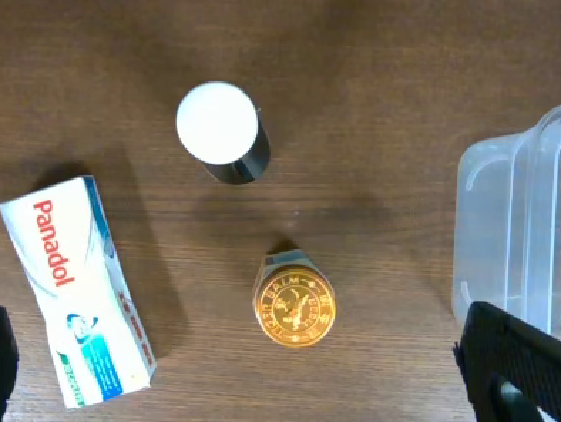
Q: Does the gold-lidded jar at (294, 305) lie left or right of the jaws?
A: right
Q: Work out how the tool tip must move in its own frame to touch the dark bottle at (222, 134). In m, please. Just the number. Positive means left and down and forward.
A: (+0.006, -0.007, +0.090)
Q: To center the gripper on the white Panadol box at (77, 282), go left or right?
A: left
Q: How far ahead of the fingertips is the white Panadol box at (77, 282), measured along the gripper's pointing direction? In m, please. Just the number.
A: 0.125
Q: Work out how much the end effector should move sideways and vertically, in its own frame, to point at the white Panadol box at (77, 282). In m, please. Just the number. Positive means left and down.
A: (+0.088, +0.094)
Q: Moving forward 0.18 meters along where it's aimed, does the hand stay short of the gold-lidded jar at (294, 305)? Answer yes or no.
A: No.
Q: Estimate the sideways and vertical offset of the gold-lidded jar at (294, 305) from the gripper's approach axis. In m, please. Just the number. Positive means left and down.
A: (-0.026, +0.088)
